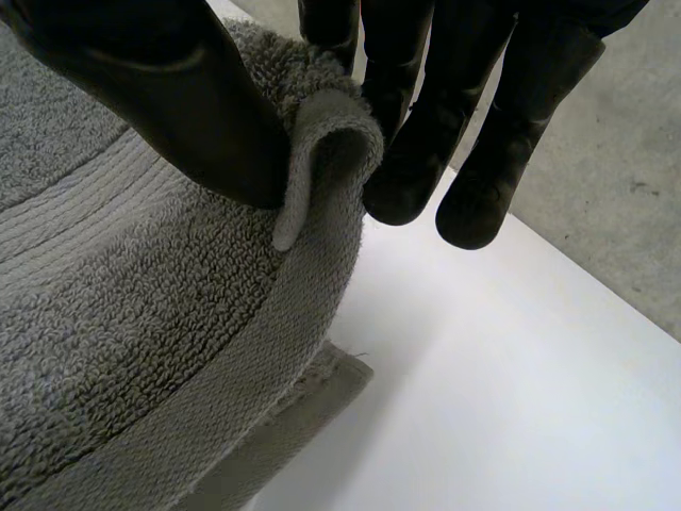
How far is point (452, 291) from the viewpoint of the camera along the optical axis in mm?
311

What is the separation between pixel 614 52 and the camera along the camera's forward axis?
0.427 metres

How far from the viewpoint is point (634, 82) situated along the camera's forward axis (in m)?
0.425

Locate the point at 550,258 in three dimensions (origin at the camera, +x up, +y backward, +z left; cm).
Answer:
(-0.7, -46.1, -23.6)

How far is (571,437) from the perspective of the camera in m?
0.250

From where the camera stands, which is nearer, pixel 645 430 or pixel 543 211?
pixel 645 430

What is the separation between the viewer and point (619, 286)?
48.3 centimetres

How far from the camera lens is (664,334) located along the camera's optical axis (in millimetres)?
447

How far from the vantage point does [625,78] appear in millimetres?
429

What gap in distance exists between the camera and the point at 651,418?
0.308 meters

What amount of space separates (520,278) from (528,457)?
19.3 centimetres

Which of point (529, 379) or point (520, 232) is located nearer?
point (529, 379)

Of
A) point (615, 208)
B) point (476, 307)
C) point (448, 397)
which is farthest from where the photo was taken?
point (615, 208)

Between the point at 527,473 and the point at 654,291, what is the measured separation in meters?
0.366

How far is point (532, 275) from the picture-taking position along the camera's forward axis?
402 mm

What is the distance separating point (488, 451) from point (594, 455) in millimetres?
84

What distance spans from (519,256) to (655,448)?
19.4 centimetres

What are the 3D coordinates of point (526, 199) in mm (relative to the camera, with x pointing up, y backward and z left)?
(64, -513, -233)

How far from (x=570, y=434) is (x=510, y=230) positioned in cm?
25.9

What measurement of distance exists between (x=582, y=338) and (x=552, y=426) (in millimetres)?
133

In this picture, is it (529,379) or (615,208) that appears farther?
(615,208)

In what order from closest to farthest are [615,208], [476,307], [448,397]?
[448,397] < [476,307] < [615,208]

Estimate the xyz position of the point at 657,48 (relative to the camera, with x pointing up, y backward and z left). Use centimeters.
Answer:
(20.0, -40.9, -31.5)
